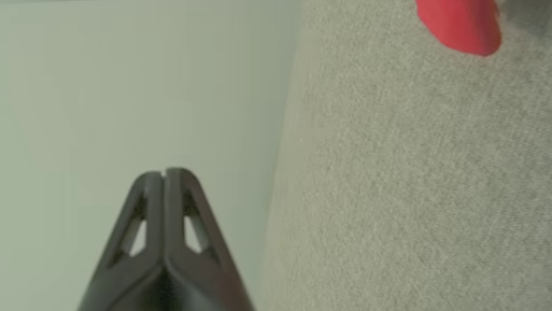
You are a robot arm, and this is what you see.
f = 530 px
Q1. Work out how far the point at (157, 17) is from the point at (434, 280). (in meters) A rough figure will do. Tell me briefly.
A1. Approximately 0.48 metres.

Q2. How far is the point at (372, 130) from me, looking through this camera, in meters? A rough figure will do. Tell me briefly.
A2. Estimated at 0.28 metres.

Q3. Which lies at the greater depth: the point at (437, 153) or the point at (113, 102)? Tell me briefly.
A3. It's the point at (113, 102).

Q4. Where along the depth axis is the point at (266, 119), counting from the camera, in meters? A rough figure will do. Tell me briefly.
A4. Roughly 0.73 metres from the viewpoint.

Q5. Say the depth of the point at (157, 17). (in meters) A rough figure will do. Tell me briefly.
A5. Close to 0.61 metres.

